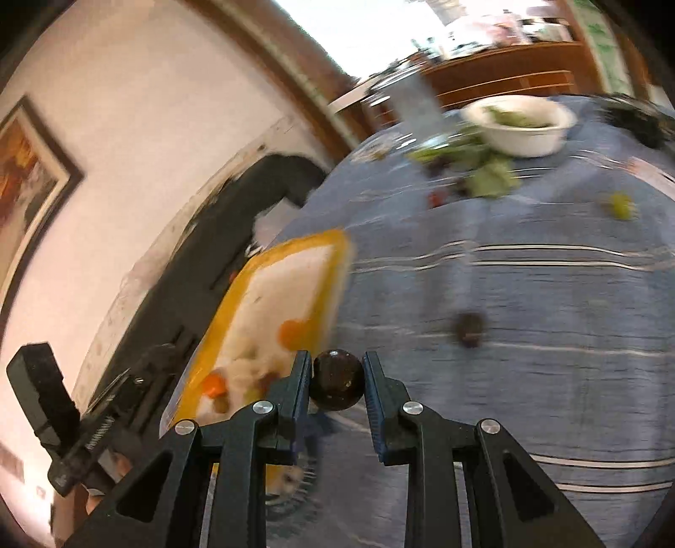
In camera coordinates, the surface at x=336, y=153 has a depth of 139.3 centimeters.
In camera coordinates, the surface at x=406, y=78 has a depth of 27.2 centimeters.
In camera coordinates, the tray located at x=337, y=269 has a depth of 27.0 centimeters.
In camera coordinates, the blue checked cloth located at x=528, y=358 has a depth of 12.5 centimeters.
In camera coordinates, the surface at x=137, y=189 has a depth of 94.1 centimeters.
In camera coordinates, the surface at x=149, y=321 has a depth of 88.7 centimeters.
